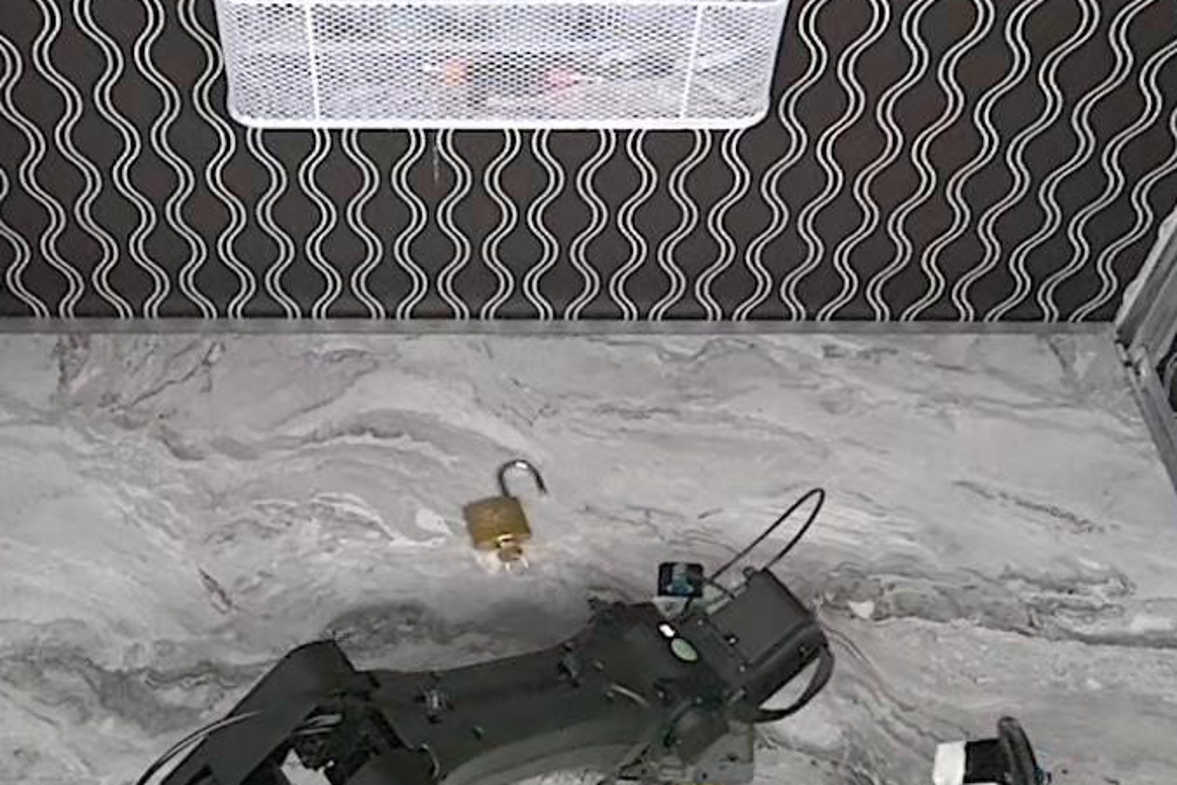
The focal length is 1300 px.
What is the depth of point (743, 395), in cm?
118.4
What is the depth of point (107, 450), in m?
1.137
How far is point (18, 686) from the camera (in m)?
0.997
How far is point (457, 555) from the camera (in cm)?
107.2
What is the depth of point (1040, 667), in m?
1.007
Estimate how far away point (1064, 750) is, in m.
0.961
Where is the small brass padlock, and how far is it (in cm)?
(499, 529), 106.9 cm
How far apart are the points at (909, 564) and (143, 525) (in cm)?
63.5
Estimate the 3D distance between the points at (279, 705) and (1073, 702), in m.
0.695
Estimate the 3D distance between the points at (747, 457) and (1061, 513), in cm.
26.3
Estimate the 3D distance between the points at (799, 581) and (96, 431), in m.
0.618
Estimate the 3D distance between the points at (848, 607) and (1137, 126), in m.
0.481
